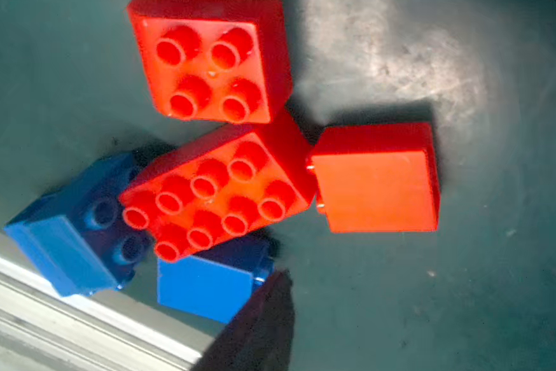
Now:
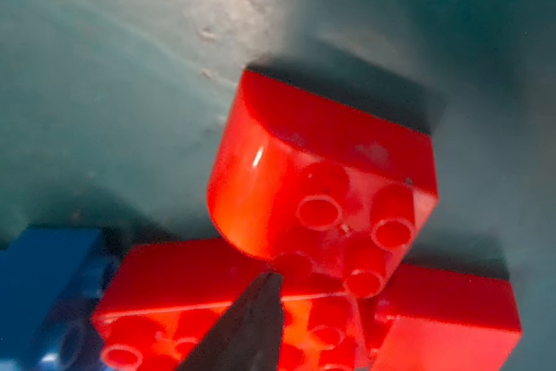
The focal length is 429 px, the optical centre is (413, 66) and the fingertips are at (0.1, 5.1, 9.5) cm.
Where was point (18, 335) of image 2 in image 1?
[69, 203]
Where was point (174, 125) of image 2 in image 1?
[126, 54]
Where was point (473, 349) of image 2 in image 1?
[396, 180]
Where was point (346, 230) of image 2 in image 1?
[217, 76]
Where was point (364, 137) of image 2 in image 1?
[209, 6]
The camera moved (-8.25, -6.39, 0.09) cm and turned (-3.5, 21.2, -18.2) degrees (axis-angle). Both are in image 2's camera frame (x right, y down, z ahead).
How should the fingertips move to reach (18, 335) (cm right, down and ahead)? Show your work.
Same point in image 1: (69, 203)
Lens distortion: small
Corrected for the turn = (69, 203) rotated by (3.5, -21.2, 18.2) degrees = (-363, 33)
Disparity in x = -363 − 18 = -381 px
Pixels from centre = -363 − 413 = -776 px
Depth = (focal length × move right − pixels from centre × move ahead) / disparity = (429 × (-8.25) − (-776) × 0.09) / (-381) = (-3539.25 − (-69.84)) / (-381) = -3469.41 / (-381) = 9.1 cm
Right of the camera ≈ -8.4 cm
Down from the camera ≈ 5.4 cm
Offset = (right, down, depth) − fingertips = (-8.4, 5.4, 9.1) − (0.1, 5.1, 9.5) = (-8.5, 0.3, -0.4) cm
Would the fingertips close on that exact spot? no
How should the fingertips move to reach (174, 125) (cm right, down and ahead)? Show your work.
Same point in image 1: (126, 54)
Lens distortion: small
Corrected for the turn = (126, 54) rotated by (3.5, -21.2, 18.2) degrees = (-166, -146)
Disparity in x = -166 − 174 = -340 px
Pixels from centre = -166 − 413 = -579 px
Depth = (focal length × move right − pixels from centre × move ahead) / disparity = (429 × (-8.25) − (-579) × 0.09) / (-340) = (-3539.25 − (-52.11)) / (-340) = -3487.14 / (-340) = 10.3 cm
Right of the camera = (x − centre x) × depth / focal length = (174 − 413) × 10.3 / 429 = -5.7 cm
Down from the camera = (y − centre y) × depth / focal length = (125 − 66) × 10.3 / 429 = 1.4 cm
Offset = (right, down, depth) − fingertips = (-5.7, 1.4, 10.3) − (0.1, 5.1, 9.5) = (-5.8, -3.7, 0.8) cm
Would the fingertips close on that exact spot? no
